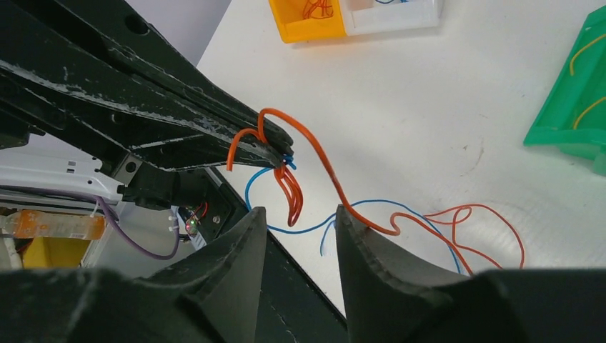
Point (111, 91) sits 4.7 inches from the camera.
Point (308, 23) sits 17.3 inches from the camera.
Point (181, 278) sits 2.6 inches from the camera.
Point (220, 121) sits 5.2 inches from the camera.
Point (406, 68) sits 14.9 inches from the camera.
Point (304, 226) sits 16.6 inches from the camera.
